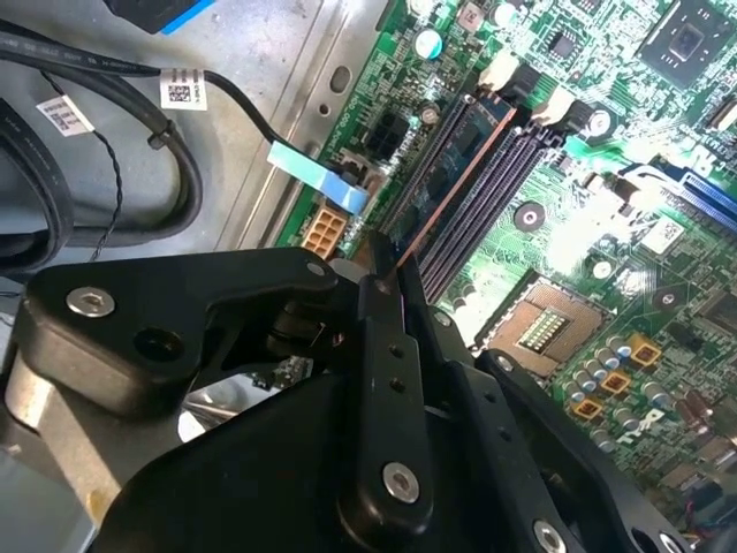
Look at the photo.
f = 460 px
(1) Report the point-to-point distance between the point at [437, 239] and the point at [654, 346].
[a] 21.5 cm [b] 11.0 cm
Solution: [b] 11.0 cm
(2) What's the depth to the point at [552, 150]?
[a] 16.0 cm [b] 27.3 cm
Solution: [a] 16.0 cm
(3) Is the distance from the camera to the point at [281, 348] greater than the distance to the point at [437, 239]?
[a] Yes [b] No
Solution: [b] No
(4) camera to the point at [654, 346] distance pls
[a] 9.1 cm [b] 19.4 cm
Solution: [b] 19.4 cm
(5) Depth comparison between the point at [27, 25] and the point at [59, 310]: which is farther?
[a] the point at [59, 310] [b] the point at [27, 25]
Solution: [b] the point at [27, 25]
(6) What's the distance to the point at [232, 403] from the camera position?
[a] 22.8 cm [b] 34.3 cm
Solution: [a] 22.8 cm
